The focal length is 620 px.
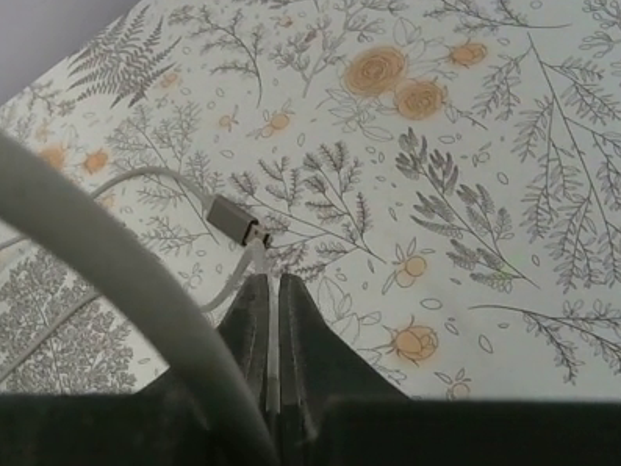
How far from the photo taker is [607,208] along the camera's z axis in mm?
279

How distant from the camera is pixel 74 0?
53.4 centimetres

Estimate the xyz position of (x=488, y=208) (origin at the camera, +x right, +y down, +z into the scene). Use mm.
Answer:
(86, -12, 301)

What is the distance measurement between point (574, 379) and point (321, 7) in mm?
295

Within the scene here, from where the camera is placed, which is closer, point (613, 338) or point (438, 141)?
point (613, 338)

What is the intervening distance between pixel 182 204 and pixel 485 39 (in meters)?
0.206

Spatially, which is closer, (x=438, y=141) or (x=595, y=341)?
(x=595, y=341)

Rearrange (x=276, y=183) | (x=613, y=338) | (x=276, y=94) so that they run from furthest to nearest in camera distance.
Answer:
(x=276, y=94) > (x=276, y=183) > (x=613, y=338)

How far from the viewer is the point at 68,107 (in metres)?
0.488

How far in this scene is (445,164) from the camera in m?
0.322

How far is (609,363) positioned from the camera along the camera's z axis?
0.249 m

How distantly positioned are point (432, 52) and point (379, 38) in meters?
0.040

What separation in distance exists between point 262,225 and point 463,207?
112 millimetres

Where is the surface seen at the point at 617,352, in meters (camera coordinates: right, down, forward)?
(0.121, 0.047, 0.249)

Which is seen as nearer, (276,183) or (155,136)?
(276,183)

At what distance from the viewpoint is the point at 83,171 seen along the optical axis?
0.438m

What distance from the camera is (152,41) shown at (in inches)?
19.18

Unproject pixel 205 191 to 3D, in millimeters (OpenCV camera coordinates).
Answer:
(-66, -26, 381)

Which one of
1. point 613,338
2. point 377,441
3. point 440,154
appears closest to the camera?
point 377,441

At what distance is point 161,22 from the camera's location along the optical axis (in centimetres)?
49.5

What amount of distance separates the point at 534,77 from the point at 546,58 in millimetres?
14

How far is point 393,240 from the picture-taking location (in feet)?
1.026

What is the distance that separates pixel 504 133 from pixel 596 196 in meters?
0.057
